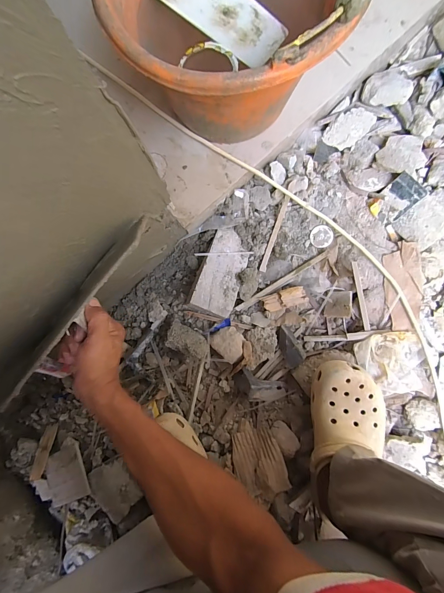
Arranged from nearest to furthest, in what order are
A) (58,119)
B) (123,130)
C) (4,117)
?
(4,117)
(58,119)
(123,130)

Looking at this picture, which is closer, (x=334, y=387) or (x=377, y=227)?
(x=334, y=387)

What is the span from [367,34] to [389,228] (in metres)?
0.31

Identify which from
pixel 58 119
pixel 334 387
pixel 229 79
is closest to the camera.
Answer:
pixel 58 119

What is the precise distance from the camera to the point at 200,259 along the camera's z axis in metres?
0.54

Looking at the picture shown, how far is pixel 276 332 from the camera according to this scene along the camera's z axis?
0.53 metres

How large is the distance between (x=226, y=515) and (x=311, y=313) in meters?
0.34

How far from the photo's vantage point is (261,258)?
1.715 ft

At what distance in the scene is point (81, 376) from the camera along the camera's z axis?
0.33 metres

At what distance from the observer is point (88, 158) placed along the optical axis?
0.19 metres

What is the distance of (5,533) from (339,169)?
82.6cm

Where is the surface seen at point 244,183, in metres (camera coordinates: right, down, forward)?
(0.039, -0.201, 0.511)

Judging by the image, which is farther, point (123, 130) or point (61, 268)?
point (61, 268)

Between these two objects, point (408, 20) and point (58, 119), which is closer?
point (58, 119)

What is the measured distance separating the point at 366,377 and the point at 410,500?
0.16m

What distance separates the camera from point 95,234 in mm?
283

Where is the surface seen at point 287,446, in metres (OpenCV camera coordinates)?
(0.107, 0.247, 0.483)

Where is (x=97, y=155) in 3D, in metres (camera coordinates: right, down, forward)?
(-0.085, -0.096, 0.192)

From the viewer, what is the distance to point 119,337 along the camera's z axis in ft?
1.21

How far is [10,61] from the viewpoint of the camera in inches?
4.49

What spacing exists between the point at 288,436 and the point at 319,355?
5.74 inches

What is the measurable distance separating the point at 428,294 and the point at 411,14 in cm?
44.6

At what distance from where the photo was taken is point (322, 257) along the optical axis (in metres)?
0.51
